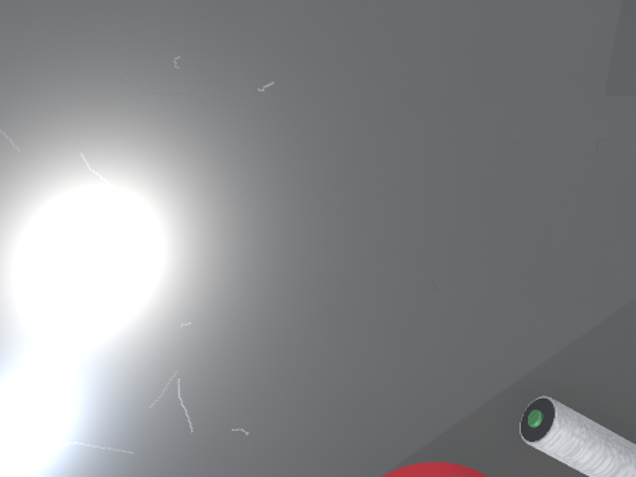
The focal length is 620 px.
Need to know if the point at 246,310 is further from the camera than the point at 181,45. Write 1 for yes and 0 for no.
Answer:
1
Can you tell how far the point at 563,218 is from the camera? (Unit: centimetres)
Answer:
15.9
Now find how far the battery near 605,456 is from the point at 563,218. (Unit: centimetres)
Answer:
6.7
